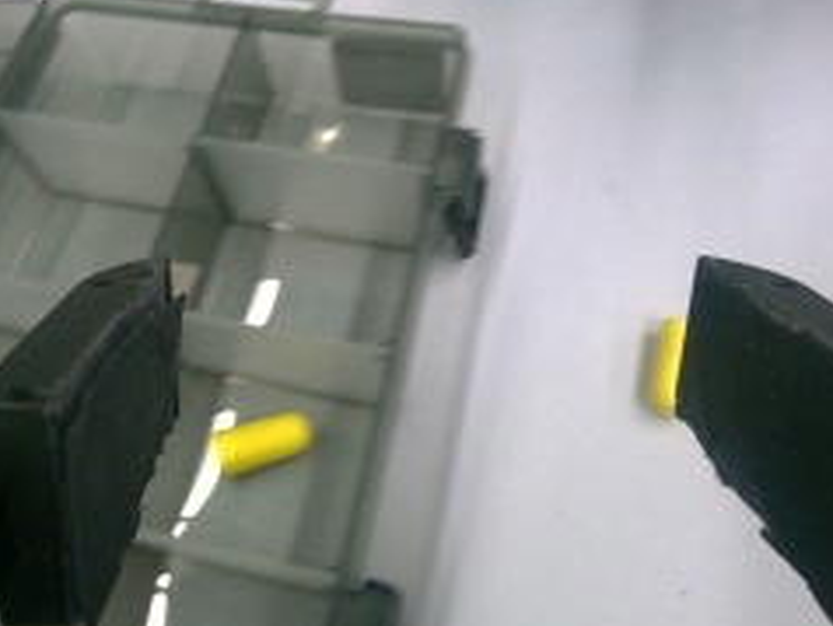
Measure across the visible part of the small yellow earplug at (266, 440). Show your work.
Physical size ≈ 2.5 cm
Edges: (217, 457), (310, 426)
Size in the image = √((310 − 217)² + (457 − 426)²) = 98 px
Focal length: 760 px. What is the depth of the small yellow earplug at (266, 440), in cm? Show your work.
Distance = focal length × physical size ÷ size in the image = 760 × 2.5 ÷ 98 = 19.4 cm
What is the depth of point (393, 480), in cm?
19.9
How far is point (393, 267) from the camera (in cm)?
22.5
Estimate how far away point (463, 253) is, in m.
0.218
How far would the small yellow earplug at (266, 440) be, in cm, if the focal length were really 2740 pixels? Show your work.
Distance = focal length × physical size ÷ size in the image = 2740 × 2.5 ÷ 98 = 69.9 cm
